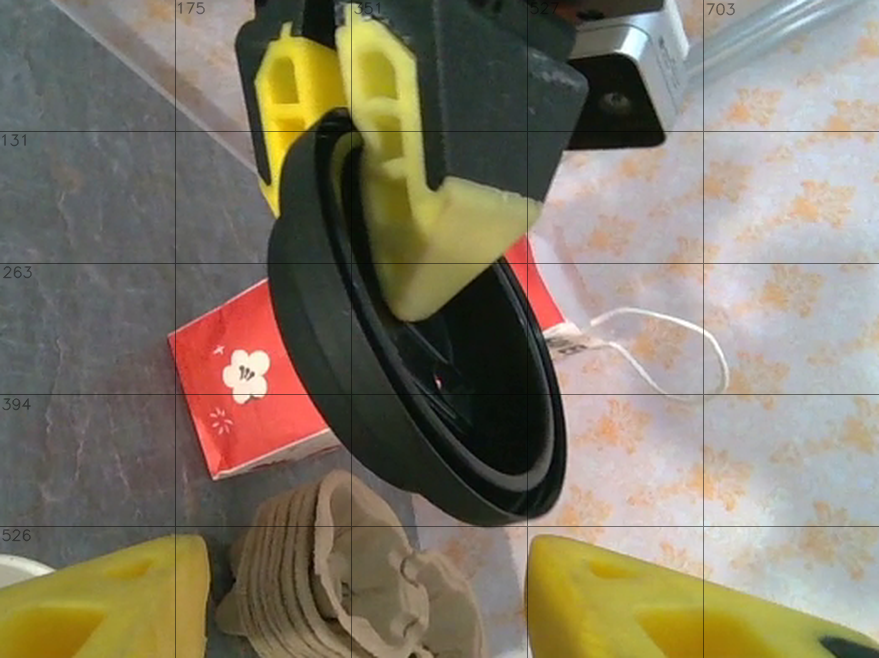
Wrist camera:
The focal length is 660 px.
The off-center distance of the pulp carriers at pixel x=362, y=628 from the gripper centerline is 0.004 metres to the left.
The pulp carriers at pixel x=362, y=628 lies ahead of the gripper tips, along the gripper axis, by 0.181 metres.
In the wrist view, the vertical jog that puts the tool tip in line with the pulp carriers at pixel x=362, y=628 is 0.238 metres down.
